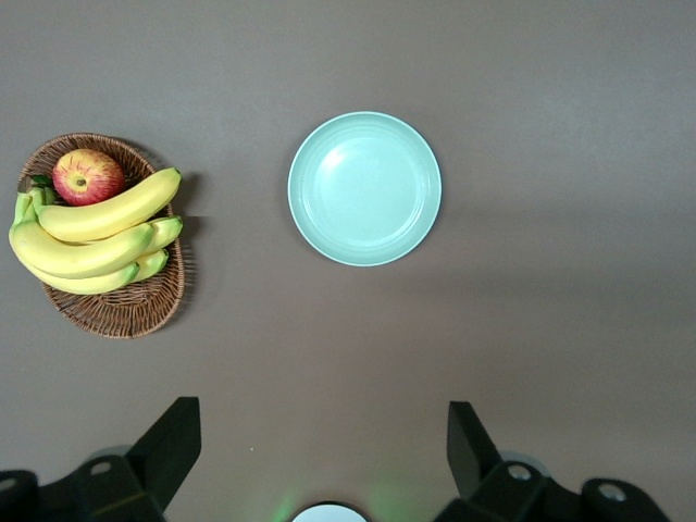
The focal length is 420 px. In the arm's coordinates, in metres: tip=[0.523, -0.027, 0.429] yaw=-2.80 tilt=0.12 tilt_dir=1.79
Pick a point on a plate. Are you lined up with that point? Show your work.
Plate: at (363, 184)
Going straight down, the gripper lands at: (348, 248)
Gap right in the picture ≈ 0.022 m
Gap up in the picture ≈ 0.085 m
Picture right, in the arm's axes = (cos(yaw), sin(yaw)) = (cos(-2.80), sin(-2.80)) = (-0.942, -0.335)
Picture up, in the arm's axes = (-sin(yaw), cos(yaw)) = (0.335, -0.942)
Move = gap right * picture right + gap up * picture up = 0.022 * (-0.942, -0.335) + 0.085 * (0.335, -0.942) = (0.008, -0.087) m
New position = tip + move = (0.523, -0.027) + (0.008, -0.087) = (0.531, -0.114) m
Length of the move = sqrt(0.008^2 + (-0.087)^2) = 0.087 m
Lined up (within 0.02 m)? 0.087 >= 0.02, so no
